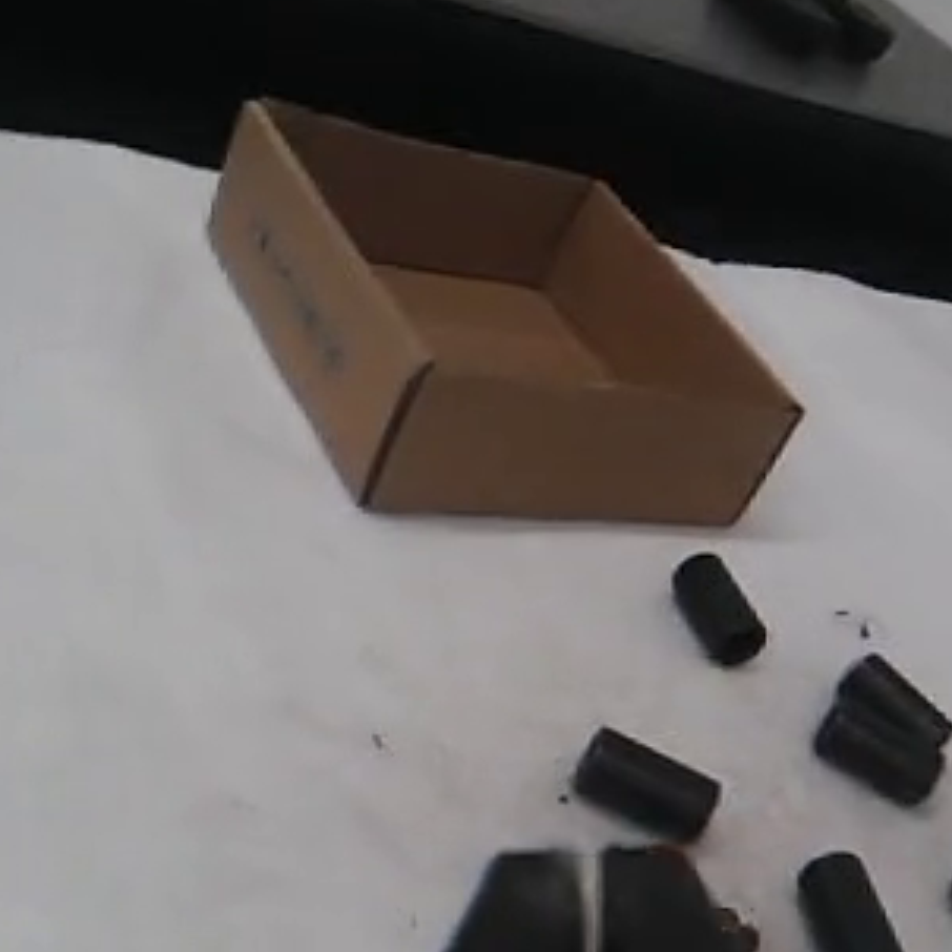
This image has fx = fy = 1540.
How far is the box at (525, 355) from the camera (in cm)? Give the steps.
True size ≈ 16.9 cm
Edges: (228, 282), (797, 423)
Size in the image = √((797 - 228)² + (423 - 282)²) = 586 px
Depth = focal length × true size / size in the image = 1540 × 16.9 / 586 = 44.4 cm
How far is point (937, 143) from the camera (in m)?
0.771
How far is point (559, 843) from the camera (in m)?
0.330
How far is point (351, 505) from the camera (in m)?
0.385
